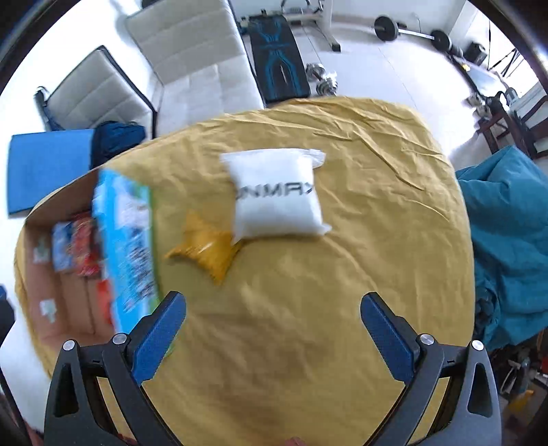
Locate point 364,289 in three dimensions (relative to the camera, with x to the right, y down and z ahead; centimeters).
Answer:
(11.4, 7.0, 23.4)

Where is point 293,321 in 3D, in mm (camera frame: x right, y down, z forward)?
(27, 112, 245)

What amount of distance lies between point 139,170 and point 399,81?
1.653 m

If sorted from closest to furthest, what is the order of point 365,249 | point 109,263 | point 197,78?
point 109,263 < point 365,249 < point 197,78

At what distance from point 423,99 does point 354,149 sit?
4.828ft

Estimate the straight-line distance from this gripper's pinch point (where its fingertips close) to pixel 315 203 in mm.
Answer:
125

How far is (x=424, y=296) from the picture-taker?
0.217m

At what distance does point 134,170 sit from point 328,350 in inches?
15.65

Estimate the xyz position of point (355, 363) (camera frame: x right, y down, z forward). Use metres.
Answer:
(0.111, 0.176, 0.225)

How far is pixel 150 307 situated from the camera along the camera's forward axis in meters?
0.234

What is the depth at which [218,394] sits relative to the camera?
0.244 metres

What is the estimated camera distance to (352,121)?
25.8 cm

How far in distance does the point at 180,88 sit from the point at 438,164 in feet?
2.987

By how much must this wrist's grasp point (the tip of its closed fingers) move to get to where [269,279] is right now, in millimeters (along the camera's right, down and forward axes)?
(-4, 22, 125)

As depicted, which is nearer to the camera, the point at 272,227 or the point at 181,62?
the point at 272,227

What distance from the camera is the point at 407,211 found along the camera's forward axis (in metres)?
0.232

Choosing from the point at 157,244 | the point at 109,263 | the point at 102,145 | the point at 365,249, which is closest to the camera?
the point at 109,263

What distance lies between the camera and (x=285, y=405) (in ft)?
0.766

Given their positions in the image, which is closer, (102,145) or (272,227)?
(272,227)

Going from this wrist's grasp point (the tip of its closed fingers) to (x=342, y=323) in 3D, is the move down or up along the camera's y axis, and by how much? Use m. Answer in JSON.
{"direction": "down", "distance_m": 0.077}

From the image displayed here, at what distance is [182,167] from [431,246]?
14.35 inches

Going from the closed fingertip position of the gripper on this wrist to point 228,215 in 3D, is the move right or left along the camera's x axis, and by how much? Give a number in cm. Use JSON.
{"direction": "left", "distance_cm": 5.7}

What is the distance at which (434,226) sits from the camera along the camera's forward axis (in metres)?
0.223

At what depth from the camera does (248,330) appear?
0.251m

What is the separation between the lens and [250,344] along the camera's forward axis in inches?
9.79

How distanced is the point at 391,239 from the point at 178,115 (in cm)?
78.2

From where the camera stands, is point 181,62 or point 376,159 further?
point 181,62
